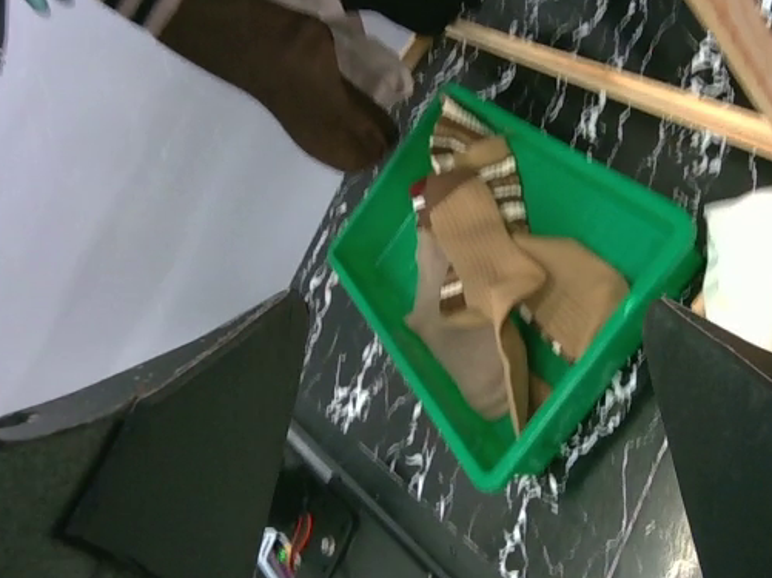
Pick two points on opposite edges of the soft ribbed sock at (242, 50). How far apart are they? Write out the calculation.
True size ≈ 7.7 cm
Opposite edges: (222, 78), (276, 5)
Size in the image = √((276 - 222)² + (78 - 5)²) = 91 px
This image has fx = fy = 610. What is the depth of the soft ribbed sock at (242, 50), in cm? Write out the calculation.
Depth = focal length · true size / size in the image = 610 · 7.7 / 91 = 51.6 cm
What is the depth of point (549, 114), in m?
0.639
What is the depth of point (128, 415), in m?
0.078
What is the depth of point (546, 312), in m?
0.504
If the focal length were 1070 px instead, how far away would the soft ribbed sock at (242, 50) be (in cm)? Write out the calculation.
Depth = focal length · true size / size in the image = 1070 · 7.7 / 91 = 90.5 cm
